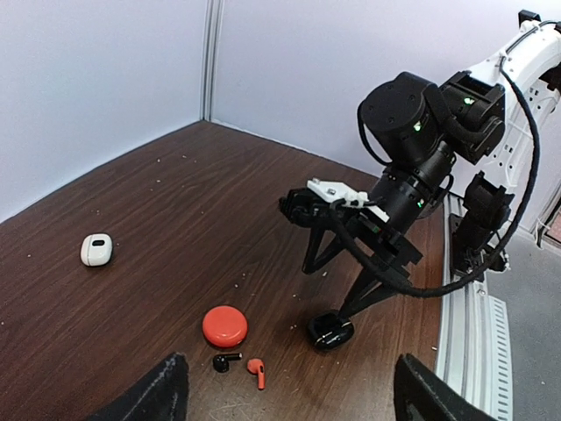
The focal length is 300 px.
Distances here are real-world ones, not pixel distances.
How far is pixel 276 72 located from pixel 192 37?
0.846ft

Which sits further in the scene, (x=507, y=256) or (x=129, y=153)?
(x=129, y=153)

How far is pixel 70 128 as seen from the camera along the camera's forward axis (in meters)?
0.467

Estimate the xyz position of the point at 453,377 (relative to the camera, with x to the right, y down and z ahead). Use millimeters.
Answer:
(204, 194, 288)

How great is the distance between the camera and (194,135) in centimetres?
72.4

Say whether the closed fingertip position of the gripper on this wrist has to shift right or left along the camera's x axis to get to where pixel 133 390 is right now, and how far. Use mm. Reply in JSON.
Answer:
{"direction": "left", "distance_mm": 44}

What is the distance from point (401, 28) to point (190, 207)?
0.589 meters

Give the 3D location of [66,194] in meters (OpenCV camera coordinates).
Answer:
(-0.427, -0.049, 0.456)

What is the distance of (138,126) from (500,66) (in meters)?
0.732

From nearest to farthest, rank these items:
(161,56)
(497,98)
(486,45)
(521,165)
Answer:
(497,98)
(521,165)
(486,45)
(161,56)

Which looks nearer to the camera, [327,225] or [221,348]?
[327,225]

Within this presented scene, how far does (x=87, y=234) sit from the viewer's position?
0.387 metres

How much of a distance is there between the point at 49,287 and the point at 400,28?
0.808 metres

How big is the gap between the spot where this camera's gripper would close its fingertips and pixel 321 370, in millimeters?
229

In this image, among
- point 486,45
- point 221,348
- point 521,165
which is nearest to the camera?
point 221,348

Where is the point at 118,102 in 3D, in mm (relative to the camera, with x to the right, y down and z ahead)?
(-384, -266, 558)

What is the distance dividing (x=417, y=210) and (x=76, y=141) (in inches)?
24.83

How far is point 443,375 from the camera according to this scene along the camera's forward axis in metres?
0.290

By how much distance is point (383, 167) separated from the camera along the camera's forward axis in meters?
0.722

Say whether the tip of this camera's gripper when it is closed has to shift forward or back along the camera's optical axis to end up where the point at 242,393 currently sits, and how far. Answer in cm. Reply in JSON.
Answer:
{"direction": "forward", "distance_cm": 16.4}

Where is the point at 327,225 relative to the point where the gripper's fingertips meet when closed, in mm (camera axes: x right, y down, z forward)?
(31, -48, 150)

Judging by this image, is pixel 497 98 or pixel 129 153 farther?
pixel 129 153

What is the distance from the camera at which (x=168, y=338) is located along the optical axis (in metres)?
0.291

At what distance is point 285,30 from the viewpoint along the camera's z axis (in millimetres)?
646

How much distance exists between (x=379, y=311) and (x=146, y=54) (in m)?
0.714

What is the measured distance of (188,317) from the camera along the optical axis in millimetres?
318

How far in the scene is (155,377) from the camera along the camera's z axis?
0.073m
